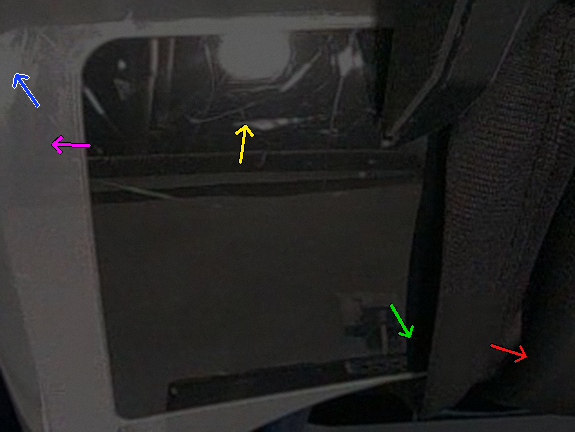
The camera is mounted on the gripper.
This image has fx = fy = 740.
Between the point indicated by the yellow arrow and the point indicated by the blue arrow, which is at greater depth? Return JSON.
{"estimate": "point indicated by the yellow arrow"}

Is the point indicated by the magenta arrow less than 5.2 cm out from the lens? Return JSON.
{"estimate": false}

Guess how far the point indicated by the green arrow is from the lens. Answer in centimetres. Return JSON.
{"estimate_cm": 16.0}

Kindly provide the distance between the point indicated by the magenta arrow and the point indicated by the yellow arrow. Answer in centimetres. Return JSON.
{"estimate_cm": 3.2}

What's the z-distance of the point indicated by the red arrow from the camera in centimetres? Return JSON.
{"estimate_cm": 15.5}

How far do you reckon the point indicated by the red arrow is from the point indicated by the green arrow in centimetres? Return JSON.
{"estimate_cm": 2.4}

